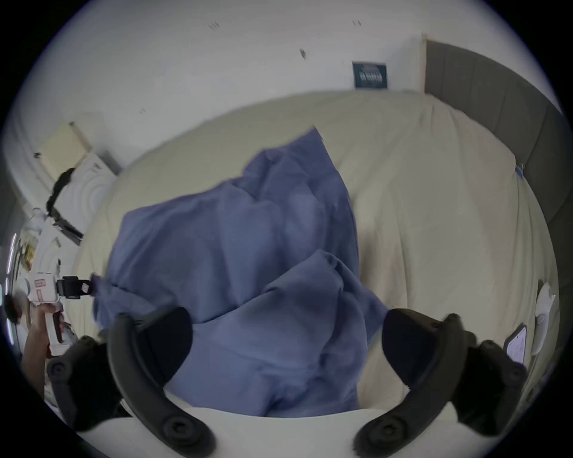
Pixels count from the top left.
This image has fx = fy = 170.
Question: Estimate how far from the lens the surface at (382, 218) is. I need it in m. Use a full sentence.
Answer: The z-distance from the camera to the surface at (382, 218) is 0.200 m.

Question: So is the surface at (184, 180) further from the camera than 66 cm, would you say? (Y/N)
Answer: N

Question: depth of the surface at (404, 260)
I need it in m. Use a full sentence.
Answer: The distance between the lens and the surface at (404, 260) is 0.168 m.

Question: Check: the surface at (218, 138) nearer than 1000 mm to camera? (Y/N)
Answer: Y

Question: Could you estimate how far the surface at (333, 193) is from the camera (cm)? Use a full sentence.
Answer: Seen from the camera, the surface at (333, 193) lies at a depth of 22.4 cm.

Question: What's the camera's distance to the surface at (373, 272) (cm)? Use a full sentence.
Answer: The distance between the lens and the surface at (373, 272) is 17.3 cm.

